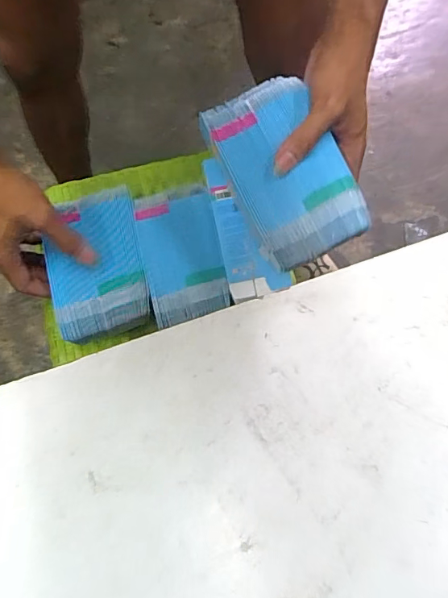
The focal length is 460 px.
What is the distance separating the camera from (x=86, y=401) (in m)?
0.281

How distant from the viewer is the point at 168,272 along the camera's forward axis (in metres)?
0.468

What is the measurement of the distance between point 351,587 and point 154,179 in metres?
0.459

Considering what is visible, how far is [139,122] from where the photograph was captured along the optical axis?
119.2 cm

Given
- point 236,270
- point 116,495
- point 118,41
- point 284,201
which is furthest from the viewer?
point 118,41

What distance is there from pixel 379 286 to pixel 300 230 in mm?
97

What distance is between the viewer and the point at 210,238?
1.551ft

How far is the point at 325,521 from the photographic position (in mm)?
258

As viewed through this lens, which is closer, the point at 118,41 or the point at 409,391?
the point at 409,391

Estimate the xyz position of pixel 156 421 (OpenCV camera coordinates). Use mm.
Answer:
(-40, 73, 276)

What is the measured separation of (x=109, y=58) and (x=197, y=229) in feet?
3.034

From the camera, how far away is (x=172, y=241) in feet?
1.568

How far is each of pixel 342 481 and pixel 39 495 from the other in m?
0.173

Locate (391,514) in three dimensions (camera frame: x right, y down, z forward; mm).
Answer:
(94, 121, 260)

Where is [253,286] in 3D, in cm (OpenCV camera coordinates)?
(2.8, -1.2, 44.0)

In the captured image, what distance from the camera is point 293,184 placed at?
379 mm

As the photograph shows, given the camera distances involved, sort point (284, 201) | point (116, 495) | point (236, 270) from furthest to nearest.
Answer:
point (236, 270) → point (284, 201) → point (116, 495)

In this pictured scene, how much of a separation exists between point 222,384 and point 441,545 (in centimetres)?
14.9

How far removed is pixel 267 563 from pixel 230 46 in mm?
1433

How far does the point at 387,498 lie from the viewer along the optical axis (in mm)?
262

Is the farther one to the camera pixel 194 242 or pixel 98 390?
pixel 194 242

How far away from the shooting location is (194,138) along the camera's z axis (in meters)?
1.257
